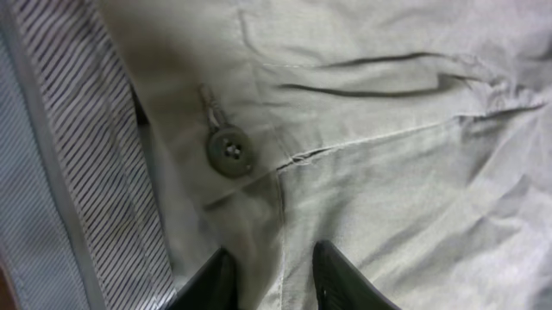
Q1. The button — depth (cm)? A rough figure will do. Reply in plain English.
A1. In camera coordinates, the button has a depth of 9 cm.

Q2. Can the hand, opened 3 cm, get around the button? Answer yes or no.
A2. yes

